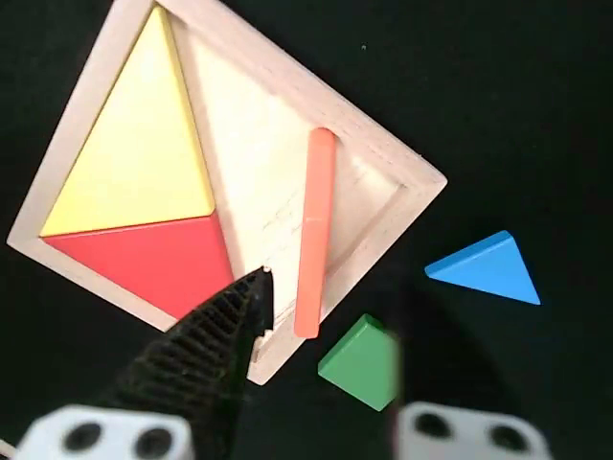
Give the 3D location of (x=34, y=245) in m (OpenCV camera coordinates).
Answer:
(-0.109, 0.006, 0.168)

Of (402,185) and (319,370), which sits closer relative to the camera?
(402,185)

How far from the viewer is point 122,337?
19.2 cm

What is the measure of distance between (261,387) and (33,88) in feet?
0.499

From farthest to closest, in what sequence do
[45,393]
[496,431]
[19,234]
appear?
[45,393] → [19,234] → [496,431]

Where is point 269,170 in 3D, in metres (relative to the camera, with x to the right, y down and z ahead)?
(-0.017, -0.022, 0.158)

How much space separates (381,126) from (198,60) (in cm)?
6.5

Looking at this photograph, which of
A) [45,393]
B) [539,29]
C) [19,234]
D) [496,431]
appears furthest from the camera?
[45,393]

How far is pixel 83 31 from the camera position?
0.458ft

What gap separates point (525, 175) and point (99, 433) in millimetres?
152

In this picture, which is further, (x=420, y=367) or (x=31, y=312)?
(x=31, y=312)

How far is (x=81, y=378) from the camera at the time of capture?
202 millimetres

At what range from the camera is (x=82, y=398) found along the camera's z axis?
0.207 meters

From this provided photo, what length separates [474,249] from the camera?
16.4 centimetres

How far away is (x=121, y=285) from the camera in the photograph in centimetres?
17.5

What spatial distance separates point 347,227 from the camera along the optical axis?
16.7 centimetres

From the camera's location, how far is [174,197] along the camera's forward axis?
0.160m

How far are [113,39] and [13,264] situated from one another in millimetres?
102

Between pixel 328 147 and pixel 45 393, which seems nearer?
pixel 328 147

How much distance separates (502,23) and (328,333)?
5.25 inches

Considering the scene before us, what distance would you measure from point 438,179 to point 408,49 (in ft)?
0.149

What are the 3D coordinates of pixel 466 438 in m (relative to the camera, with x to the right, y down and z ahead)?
(0.026, 0.035, 0.074)

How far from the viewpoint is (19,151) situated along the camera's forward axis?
157 mm
